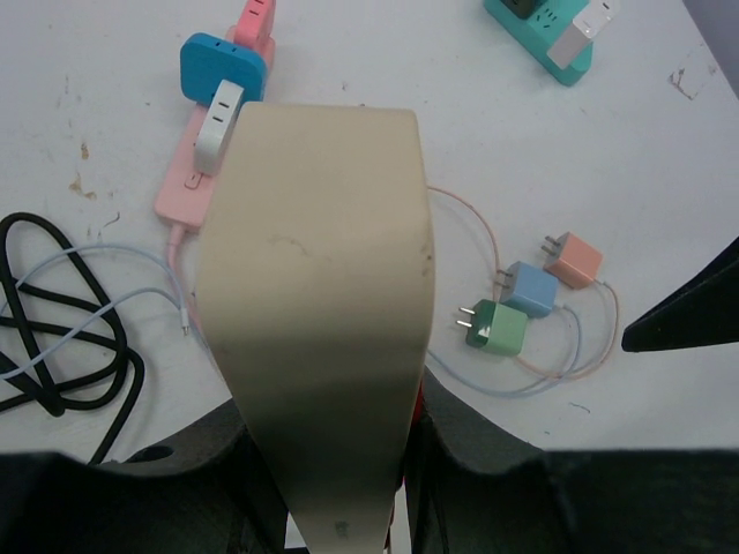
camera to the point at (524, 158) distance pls 19.4 inches.
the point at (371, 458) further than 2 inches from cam Yes.
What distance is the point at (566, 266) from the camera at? 17.2 inches.
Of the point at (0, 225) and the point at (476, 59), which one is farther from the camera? The point at (476, 59).
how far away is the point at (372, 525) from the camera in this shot 5.2 inches.
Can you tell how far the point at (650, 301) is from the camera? 19.1 inches.
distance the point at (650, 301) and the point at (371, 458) 19.3 inches.
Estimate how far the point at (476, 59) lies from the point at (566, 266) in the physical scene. 10.2 inches.
